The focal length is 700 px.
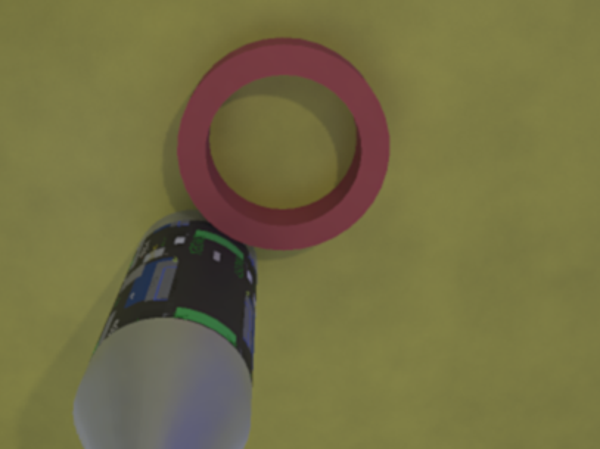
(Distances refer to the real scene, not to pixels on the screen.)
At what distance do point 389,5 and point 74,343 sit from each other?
10.10 inches

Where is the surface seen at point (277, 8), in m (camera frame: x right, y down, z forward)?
(-0.011, -0.104, 0.338)

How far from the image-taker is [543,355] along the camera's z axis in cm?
42.0

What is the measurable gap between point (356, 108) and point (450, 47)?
0.06 m

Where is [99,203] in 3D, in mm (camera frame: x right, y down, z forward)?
(-108, -11, 372)

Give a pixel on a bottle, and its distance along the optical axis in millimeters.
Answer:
(170, 374), 244 millimeters

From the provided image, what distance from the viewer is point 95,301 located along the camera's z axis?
0.40m

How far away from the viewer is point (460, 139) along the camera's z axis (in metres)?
0.37

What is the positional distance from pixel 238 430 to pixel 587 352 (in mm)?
253

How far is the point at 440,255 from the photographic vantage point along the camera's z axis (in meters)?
0.39

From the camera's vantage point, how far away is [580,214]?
1.263ft

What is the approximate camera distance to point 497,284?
15.75 inches

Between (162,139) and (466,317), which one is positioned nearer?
(162,139)

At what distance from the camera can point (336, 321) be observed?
15.97 inches

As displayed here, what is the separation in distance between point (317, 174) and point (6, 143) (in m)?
0.16

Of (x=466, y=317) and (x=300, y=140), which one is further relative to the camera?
(x=466, y=317)

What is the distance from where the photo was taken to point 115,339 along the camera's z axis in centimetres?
26.3

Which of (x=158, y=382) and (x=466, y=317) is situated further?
(x=466, y=317)
